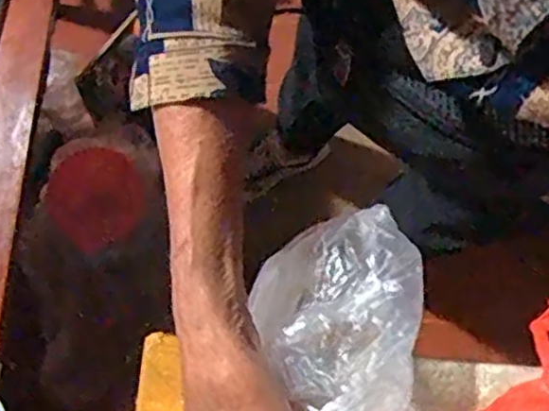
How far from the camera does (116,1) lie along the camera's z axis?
1.44 metres

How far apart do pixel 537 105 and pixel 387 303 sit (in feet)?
0.45

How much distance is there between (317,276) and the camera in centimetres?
42.6

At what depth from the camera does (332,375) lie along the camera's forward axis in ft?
1.23

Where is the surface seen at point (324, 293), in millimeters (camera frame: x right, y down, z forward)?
(28, 50, 413)

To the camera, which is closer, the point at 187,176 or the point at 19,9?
the point at 187,176

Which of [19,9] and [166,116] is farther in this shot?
[19,9]

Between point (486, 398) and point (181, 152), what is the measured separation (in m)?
0.24

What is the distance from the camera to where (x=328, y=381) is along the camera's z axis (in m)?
0.37

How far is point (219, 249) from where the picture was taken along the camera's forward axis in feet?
1.19

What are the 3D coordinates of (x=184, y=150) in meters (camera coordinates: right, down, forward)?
(-0.047, -0.029, 0.363)

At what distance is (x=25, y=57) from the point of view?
0.68m

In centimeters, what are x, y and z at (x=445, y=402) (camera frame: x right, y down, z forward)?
(10.0, 11.6, 44.1)

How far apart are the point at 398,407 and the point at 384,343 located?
3.2cm

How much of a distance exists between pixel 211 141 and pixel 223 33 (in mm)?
57

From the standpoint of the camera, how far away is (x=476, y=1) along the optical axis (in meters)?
0.28

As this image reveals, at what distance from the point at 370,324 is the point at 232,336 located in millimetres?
80

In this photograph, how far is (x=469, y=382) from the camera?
44.6cm

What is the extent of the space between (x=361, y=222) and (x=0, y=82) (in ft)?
1.35

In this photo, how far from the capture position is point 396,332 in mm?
387
